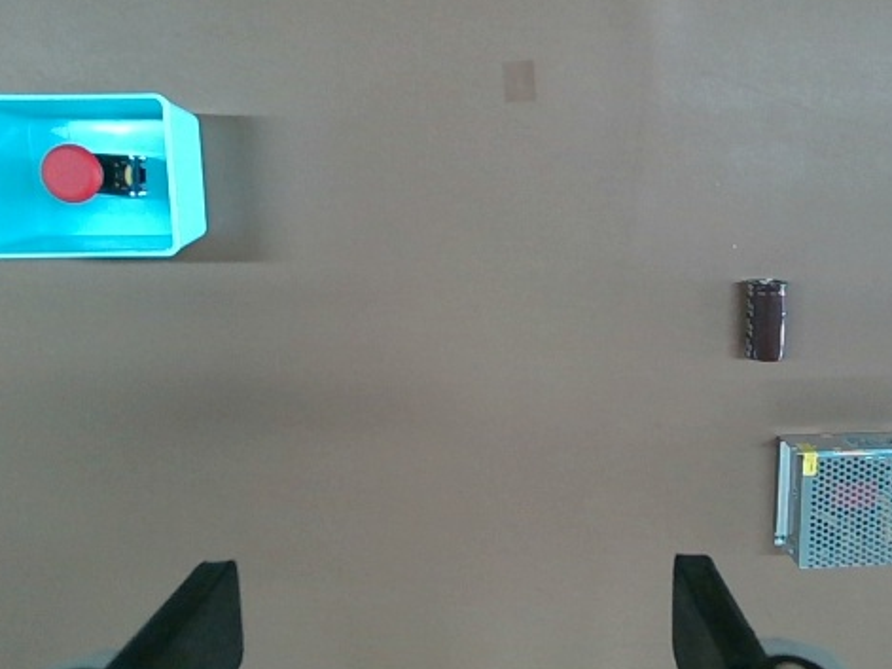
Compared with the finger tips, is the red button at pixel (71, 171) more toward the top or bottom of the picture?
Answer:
top
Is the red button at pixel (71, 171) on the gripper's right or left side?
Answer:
left
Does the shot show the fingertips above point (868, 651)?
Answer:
yep
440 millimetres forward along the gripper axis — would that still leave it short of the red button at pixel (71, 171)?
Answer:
nope
